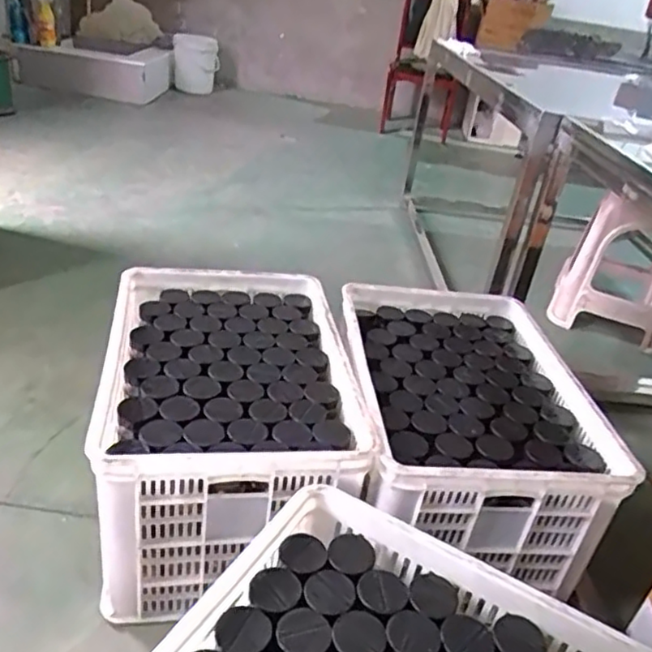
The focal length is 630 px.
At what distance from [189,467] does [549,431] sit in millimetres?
629

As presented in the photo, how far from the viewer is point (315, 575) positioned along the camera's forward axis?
79.3 cm

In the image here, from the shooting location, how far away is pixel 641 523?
60.15 inches

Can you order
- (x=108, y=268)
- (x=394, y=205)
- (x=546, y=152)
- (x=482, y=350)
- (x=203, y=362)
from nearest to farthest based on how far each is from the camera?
(x=203, y=362) → (x=482, y=350) → (x=546, y=152) → (x=108, y=268) → (x=394, y=205)

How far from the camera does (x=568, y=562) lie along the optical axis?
105.2 cm

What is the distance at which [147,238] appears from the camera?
235.3 centimetres

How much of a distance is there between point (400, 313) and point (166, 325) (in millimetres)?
509

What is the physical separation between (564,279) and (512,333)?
777 millimetres

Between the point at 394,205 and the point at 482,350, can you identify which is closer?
the point at 482,350

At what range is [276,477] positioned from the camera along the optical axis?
932mm

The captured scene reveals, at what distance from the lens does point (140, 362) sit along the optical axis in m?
1.126

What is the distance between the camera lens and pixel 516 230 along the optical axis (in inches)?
74.05

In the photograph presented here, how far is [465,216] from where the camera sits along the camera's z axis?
2.865 meters

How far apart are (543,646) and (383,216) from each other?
2.117 m

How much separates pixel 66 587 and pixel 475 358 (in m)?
0.867

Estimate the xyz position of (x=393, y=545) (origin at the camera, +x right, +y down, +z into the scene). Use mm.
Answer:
(92, 296, 855)

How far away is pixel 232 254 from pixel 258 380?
3.955ft

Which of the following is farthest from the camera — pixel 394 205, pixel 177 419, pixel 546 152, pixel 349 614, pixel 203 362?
pixel 394 205

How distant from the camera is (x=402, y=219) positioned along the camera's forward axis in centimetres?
270.3

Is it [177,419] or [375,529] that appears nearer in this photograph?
[375,529]

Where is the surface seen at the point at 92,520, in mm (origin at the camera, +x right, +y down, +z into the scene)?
(-440, 367, 1195)

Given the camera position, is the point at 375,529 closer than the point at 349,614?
No

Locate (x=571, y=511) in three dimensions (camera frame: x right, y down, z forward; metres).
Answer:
(0.386, 0.291, 0.996)
